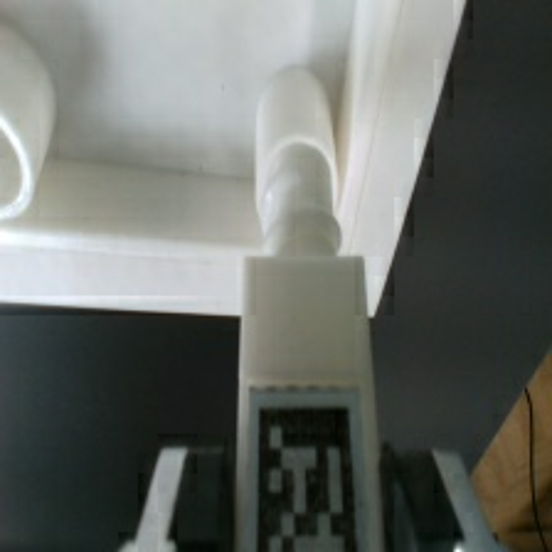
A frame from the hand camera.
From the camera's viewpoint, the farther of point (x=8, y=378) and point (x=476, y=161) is point (x=8, y=378).
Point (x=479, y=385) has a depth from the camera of 10.7 in.
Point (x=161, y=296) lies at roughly 6.7 in from the camera.
